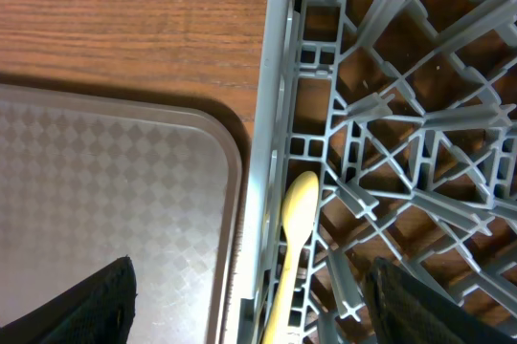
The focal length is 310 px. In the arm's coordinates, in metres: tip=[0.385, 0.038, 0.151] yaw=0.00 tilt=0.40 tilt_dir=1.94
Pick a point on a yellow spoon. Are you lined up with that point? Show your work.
Yellow spoon: pixel (300, 205)
Going straight down, the gripper lands at: (266, 232)
Error right in the image ≈ 0.017 m
Error up in the image ≈ 0.004 m
Image right, in the arm's axes = (cos(yaw), sin(yaw)) = (cos(0.00), sin(0.00)) = (1.000, 0.000)
Image up, in the arm's axes = (-sin(yaw), cos(yaw)) = (0.000, 1.000)
Move = error right × image right + error up × image up = 0.017 × (1.000, 0.000) + 0.004 × (0.000, 1.000) = (0.017, 0.004) m
Goal = tip + move = (0.385, 0.038) + (0.017, 0.004) = (0.402, 0.042) m
Length of the move = √(0.017² + 0.004²) = 0.017 m
Lined up (within 0.02 m)? 0.017 < 0.02, so yes
